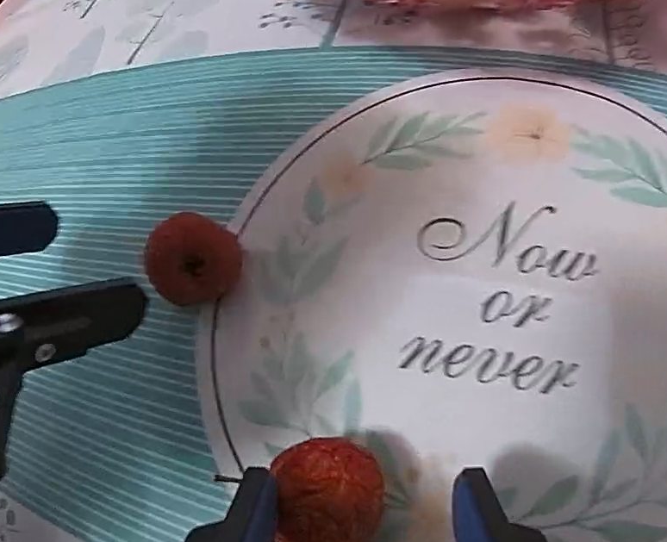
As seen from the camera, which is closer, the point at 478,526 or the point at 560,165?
the point at 478,526

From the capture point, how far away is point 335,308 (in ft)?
0.558

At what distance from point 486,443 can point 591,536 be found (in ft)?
0.135

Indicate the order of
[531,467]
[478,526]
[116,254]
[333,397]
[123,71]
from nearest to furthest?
[478,526]
[531,467]
[333,397]
[116,254]
[123,71]

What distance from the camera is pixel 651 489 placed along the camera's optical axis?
0.387 ft

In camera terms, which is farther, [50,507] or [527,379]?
[50,507]

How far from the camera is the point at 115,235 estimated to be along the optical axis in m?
0.216

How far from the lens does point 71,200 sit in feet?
0.783

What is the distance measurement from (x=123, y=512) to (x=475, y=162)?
17.5cm

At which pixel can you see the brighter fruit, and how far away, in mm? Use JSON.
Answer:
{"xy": [328, 499], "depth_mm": 112}

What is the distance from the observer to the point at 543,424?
13.6 centimetres

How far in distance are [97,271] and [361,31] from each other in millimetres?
161

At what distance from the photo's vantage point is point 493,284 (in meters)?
0.159

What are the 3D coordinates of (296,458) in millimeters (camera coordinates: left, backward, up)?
(9, -121, -45)

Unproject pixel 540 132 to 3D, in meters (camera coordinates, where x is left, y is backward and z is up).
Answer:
(-0.075, -0.180, 0.053)

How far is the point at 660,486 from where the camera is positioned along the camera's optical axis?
0.385 feet

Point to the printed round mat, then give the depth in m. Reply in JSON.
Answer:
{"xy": [535, 165], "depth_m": 0.174}

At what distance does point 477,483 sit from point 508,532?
1.8 centimetres

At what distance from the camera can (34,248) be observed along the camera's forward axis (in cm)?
17.3
